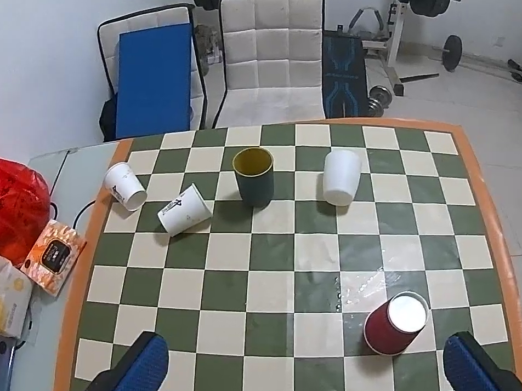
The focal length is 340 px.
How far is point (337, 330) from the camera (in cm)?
55.3
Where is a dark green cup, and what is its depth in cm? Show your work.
Pixel: (253, 176)
Edges: (235, 179), (273, 177)
Apparent size = √((273 - 235)² + (179 - 177)²) = 38 px
Actual size ≈ 6.8 cm
Distance from the camera = focal length × actual size / apparent size = 340 × 6.8 / 38 = 60.8 cm
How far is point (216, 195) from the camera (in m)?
0.68
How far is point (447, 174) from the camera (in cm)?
73.4
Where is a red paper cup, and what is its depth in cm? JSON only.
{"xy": [395, 322], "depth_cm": 45.2}
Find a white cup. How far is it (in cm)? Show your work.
Pixel: (340, 178)
Edges: (335, 206), (346, 148)
Apparent size = √((346 - 335)² + (206 - 148)²) = 59 px
Actual size ≈ 11.7 cm
Distance from the camera = focal length × actual size / apparent size = 340 × 11.7 / 59 = 67.4 cm
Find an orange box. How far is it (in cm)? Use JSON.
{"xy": [53, 255], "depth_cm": 54.1}
